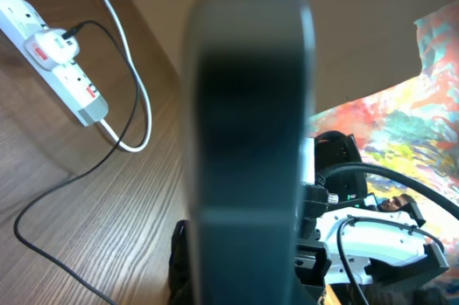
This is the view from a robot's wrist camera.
Query: How far would the fingers have to move in a straight line to touch the plug?
A. 442 mm
B. 1257 mm
C. 745 mm
Result: A
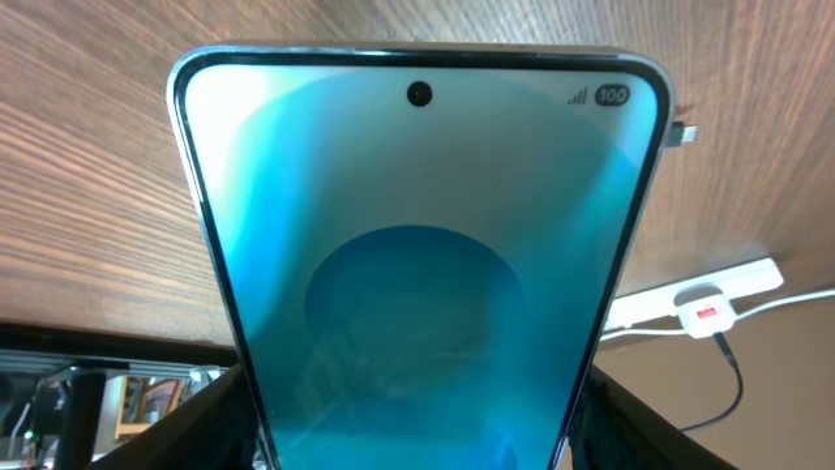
Query: How far would the fingers have to move in a straight line to touch the phone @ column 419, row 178?
A. 79 mm
B. 184 mm
C. 121 mm
D. 52 mm
Result: D
